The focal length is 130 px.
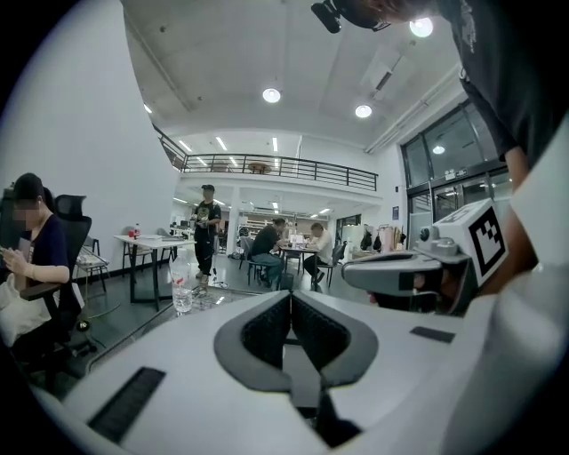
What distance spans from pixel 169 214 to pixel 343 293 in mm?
3999

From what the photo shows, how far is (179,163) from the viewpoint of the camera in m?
4.13

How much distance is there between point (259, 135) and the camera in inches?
217.34

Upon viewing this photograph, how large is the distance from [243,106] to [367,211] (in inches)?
260.52

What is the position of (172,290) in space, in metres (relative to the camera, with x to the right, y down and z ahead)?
(-0.389, 0.216, 0.355)

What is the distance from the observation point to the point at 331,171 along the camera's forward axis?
4597 millimetres

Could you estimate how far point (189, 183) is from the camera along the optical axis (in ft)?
13.42

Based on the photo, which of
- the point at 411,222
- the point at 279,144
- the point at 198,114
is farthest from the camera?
the point at 279,144

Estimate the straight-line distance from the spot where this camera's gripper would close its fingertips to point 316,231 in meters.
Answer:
2.20

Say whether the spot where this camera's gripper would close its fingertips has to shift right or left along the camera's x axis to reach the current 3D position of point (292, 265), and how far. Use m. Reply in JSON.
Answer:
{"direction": "right", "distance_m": 0.182}

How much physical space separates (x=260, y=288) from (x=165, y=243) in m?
1.57

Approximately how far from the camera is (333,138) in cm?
446.7

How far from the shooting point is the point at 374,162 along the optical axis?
471.3cm

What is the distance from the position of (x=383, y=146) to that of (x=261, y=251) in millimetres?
5594

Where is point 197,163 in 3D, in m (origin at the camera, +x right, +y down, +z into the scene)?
(-3.699, -2.699, 4.706)

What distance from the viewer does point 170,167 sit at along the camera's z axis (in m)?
2.24

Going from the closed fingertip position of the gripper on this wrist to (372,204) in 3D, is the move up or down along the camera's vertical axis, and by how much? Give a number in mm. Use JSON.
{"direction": "up", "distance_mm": 910}

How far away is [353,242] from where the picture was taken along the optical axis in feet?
17.95

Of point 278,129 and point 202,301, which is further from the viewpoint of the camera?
point 278,129

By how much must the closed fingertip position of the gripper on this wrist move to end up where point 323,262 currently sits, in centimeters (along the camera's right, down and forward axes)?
(66.8, 59.5, 227.2)

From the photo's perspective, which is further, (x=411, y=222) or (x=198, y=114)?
(x=198, y=114)

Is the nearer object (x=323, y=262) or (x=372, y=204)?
(x=323, y=262)

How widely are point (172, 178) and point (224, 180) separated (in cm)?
185.1

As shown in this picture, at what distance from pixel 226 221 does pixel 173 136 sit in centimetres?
499.1

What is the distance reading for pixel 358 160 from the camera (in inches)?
186.48

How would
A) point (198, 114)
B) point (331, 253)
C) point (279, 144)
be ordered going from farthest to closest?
1. point (279, 144)
2. point (198, 114)
3. point (331, 253)

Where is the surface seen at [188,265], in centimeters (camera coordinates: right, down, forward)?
(-34.1, 13.1, 39.6)
